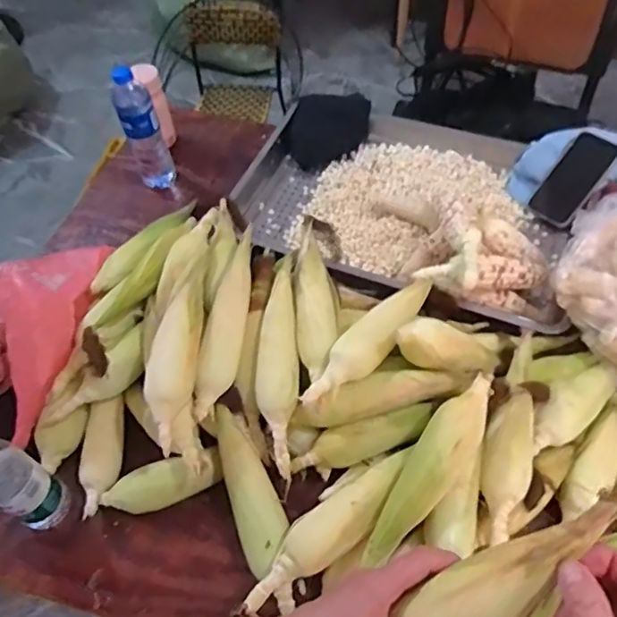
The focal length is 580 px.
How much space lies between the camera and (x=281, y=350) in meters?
0.74

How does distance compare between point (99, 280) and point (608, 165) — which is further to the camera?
point (608, 165)

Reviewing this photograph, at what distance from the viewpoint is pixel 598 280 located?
760mm

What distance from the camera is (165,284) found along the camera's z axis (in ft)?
2.57

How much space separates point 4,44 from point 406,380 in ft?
7.41

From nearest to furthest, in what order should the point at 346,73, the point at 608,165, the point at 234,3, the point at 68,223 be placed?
1. the point at 608,165
2. the point at 68,223
3. the point at 234,3
4. the point at 346,73

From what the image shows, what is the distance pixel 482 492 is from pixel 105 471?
0.48 m

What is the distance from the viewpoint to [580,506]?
0.69 m

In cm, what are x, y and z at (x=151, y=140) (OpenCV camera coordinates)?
(-28.0, -29.9, 102.7)

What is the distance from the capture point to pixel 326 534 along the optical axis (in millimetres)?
645

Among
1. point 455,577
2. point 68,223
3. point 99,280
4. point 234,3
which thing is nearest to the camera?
point 455,577

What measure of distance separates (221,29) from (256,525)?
64.73 inches

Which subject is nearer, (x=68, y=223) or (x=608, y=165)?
(x=608, y=165)

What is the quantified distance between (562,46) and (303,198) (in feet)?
6.52

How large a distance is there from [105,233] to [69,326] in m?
0.30

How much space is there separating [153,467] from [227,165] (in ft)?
2.18

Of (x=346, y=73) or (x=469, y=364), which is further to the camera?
(x=346, y=73)

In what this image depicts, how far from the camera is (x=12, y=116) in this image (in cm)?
236.5

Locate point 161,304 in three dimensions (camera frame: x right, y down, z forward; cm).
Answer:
(-19.6, -0.5, 76.6)

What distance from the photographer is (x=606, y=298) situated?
29.64 inches

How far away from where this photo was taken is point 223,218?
2.946 feet

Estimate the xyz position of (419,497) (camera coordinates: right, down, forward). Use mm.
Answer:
(121, 205, 625)

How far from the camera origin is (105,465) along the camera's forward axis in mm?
758
